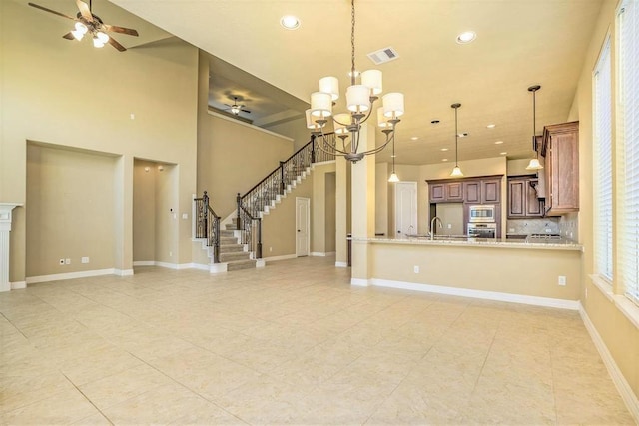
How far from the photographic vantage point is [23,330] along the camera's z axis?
3416 mm

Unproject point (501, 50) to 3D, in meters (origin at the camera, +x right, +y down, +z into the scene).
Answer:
(2.00, -1.78, 3.44)

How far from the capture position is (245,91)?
10.8 metres

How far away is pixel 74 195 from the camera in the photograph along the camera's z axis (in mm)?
6652

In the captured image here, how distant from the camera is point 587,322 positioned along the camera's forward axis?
141 inches

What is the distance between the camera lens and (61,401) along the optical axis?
2076mm

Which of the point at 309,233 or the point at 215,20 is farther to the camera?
the point at 309,233

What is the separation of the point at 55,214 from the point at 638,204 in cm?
863

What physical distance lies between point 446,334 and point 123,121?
24.4ft

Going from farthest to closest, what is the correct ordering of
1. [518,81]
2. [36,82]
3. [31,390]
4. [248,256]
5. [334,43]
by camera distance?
[248,256] → [36,82] → [518,81] → [334,43] → [31,390]

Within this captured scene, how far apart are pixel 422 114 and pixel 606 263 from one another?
3.50 metres

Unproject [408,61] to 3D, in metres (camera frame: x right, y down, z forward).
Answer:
(1.06, -1.79, 3.71)

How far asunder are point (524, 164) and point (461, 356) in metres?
8.51

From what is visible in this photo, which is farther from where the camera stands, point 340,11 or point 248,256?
point 248,256

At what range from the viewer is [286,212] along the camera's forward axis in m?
10.4

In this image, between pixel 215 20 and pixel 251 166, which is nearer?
pixel 215 20

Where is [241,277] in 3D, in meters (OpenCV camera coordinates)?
(-1.68, 1.38, 6.70)

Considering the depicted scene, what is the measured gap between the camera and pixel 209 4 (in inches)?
109

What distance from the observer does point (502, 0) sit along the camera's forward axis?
2650mm

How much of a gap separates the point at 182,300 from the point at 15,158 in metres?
4.00

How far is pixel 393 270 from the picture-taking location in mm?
5879

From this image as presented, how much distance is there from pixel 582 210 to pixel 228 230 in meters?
7.81

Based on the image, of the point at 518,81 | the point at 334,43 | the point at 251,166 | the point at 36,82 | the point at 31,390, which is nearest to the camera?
the point at 31,390
